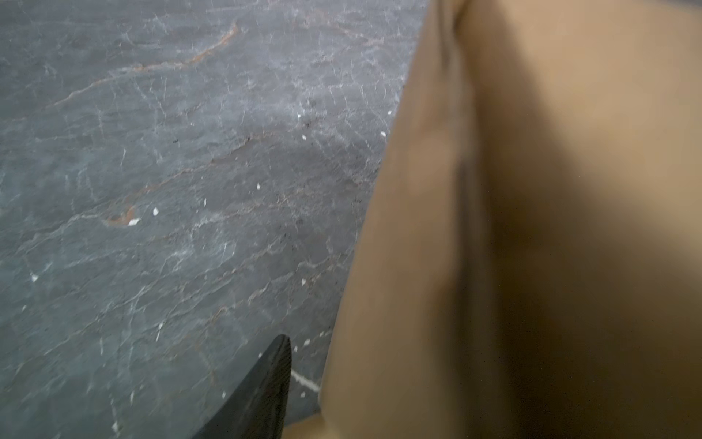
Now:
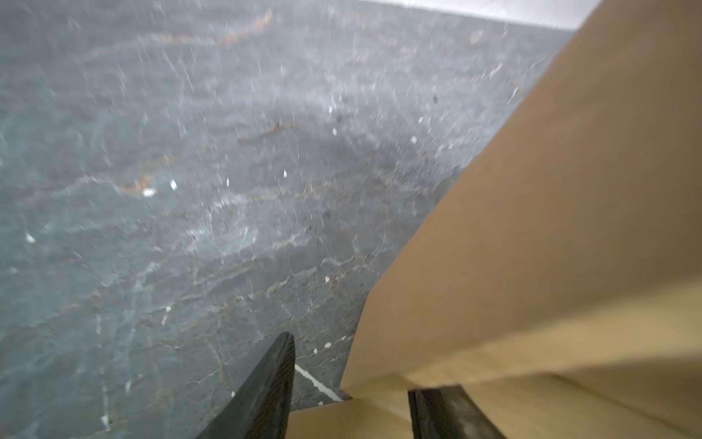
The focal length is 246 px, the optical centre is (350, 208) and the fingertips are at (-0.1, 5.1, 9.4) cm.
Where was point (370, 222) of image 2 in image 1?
[342, 222]
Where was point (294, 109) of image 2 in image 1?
[263, 120]
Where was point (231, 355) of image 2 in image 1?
[219, 361]
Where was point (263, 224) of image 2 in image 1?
[241, 237]
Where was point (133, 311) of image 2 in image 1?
[130, 331]
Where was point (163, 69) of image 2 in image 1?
[136, 100]
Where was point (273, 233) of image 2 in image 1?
[250, 245]
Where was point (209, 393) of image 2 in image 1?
[202, 395]
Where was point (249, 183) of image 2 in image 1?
[225, 200]
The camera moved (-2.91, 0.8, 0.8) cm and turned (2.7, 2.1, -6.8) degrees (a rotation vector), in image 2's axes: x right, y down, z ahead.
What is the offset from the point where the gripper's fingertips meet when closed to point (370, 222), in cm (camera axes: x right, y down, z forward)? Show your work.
Same point in image 1: (342, 222)
Lens distortion: small
Corrected for the turn = (342, 222) rotated by (-2.7, -2.1, 6.8) degrees = (331, 232)
Parallax in x = 331 − 370 = -39 px
Pixels from centre = 331 − 350 = -19 px
Depth = (focal length × move right − pixels from centre × move ahead) / parallax = (246 × (-2.91) − (-19) × 0.8) / (-39) = (-715.86 − (-15.2)) / (-39) = -700.66 / (-39) = 18.0 cm
Right of the camera = (x − centre x) × depth / focal length = (370 − 350) × 18.0 / 246 = 1.5 cm
Down from the camera = (y − centre y) × depth / focal length = (222 − 208) × 18.0 / 246 = 1.0 cm
From the fingertips = (right, down, depth) − fingertips = (1.5, 1.0, 18.0) − (-0.1, 5.1, 9.4) = (1.6, -4.1, 8.6) cm
If I closed now, would that point be between the fingertips? no
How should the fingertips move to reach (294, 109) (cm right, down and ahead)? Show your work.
Same point in image 1: (263, 120)
Lens distortion: small
Corrected for the turn = (263, 120) rotated by (-2.7, -2.1, 6.8) degrees = (265, 122)
Parallax in x = 265 − 294 = -29 px
Pixels from centre = 265 − 350 = -85 px
Depth = (focal length × move right − pixels from centre × move ahead) / parallax = (246 × (-2.91) − (-85) × 0.8) / (-29) = (-715.86 − (-68)) / (-29) = -647.86 / (-29) = 22.3 cm
Right of the camera ≈ -5.1 cm
Down from the camera ≈ -8.4 cm
From the fingertips = (right, down, depth) − fingertips = (-5.1, -8.4, 22.3) − (-0.1, 5.1, 9.4) = (-5.0, -13.5, 12.9) cm
If I closed now, would that point be between the fingertips? no
